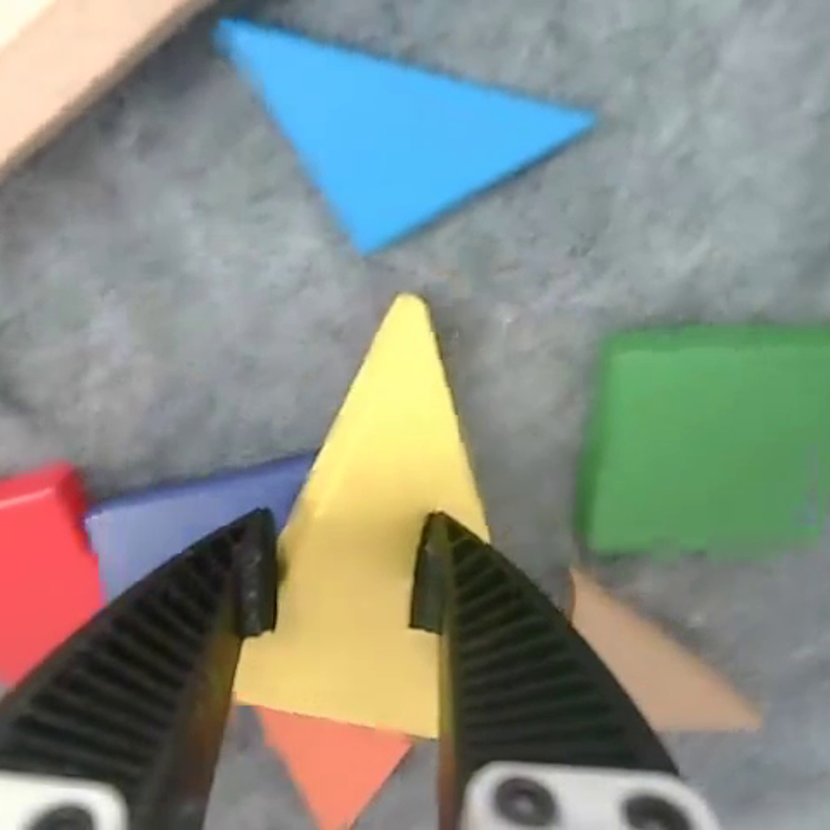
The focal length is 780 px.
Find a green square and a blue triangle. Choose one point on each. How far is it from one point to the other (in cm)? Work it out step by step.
Green square: at (716, 441), depth ≈ 12.3 cm
Blue triangle: at (398, 130), depth ≈ 10.6 cm
Gap across the image ≈ 6.7 cm
Depth gap = 12.3 - 10.6 = 1.7 cm
Straight-line distance = √(gap across the image² + depth gap²) = √(6.7² + 1.7²) = 6.9 cm
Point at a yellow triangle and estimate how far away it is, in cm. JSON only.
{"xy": [381, 434], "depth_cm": 12.3}
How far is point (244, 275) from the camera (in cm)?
12.5
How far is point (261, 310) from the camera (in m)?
0.127
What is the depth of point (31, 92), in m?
0.104
